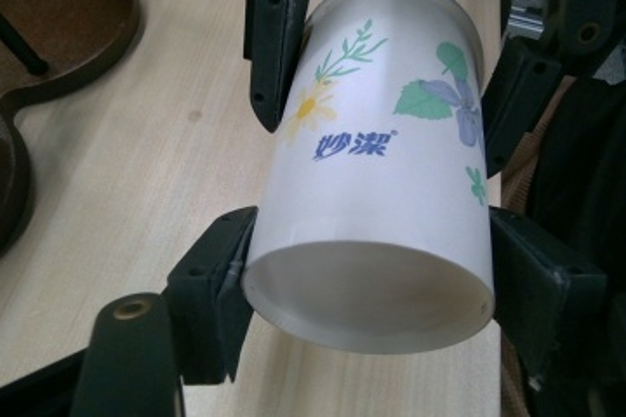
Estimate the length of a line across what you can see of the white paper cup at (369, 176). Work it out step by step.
Physical span ≈ 4.2 cm
Opposite edges: (270, 176), (484, 176)
Span in pixels = 484 - 270 = 214 px
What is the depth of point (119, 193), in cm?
15.7
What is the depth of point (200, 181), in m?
0.164
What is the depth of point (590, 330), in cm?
6.3
